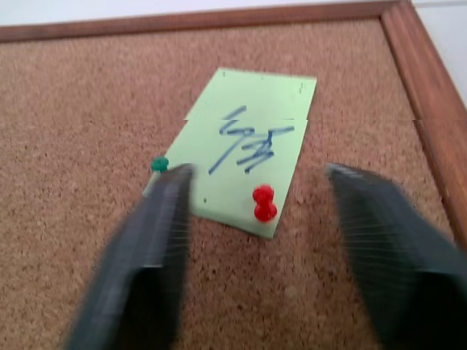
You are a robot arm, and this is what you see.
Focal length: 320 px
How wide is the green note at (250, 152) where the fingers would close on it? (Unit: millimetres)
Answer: 50 millimetres.
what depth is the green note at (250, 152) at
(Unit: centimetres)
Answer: 12.8 centimetres.
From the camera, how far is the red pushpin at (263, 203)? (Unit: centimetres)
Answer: 10.3 centimetres.
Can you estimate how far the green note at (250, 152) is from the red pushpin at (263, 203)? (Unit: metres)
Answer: 0.030 metres.
